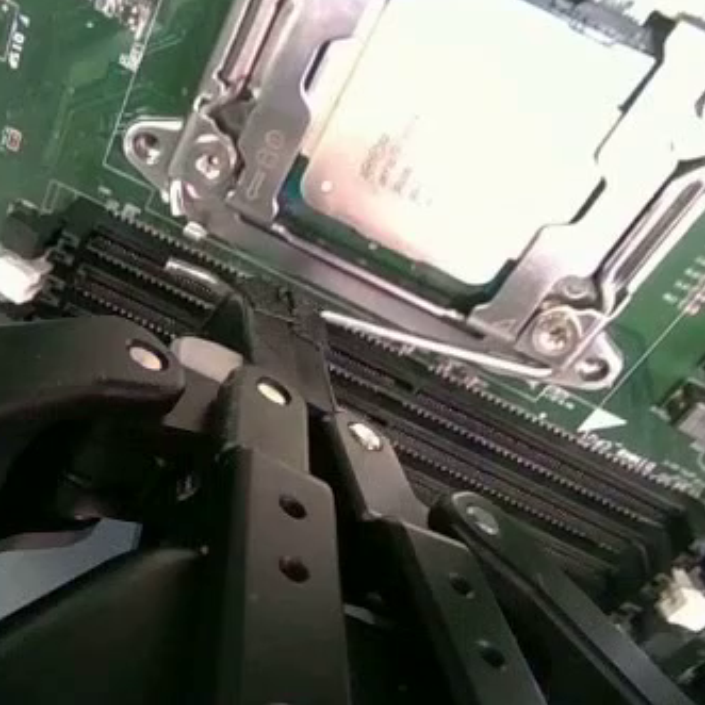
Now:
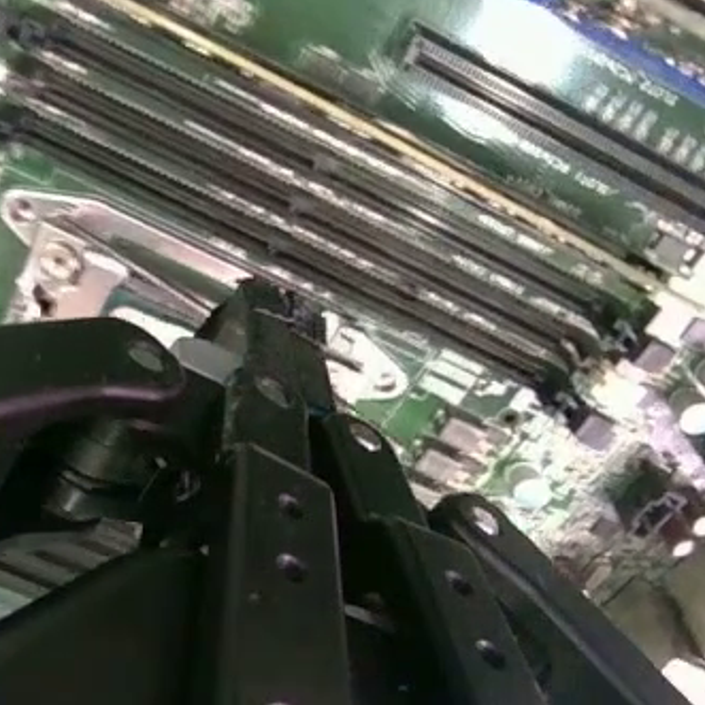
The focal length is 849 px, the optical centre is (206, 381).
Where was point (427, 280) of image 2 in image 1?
out of view
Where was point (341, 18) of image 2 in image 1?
out of view
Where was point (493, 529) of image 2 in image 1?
on the gripper
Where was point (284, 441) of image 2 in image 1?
on the gripper
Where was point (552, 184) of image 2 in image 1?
out of view
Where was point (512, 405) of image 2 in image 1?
out of view
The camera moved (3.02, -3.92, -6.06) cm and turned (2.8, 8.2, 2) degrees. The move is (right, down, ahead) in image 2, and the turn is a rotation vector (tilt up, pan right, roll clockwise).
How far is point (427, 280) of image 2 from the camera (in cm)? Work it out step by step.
In image 1: out of view, so can't triangulate
Depth ≈ 18.7 cm
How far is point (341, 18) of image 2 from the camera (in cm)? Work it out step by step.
In image 1: out of view, so can't triangulate
Depth ≈ 16.4 cm
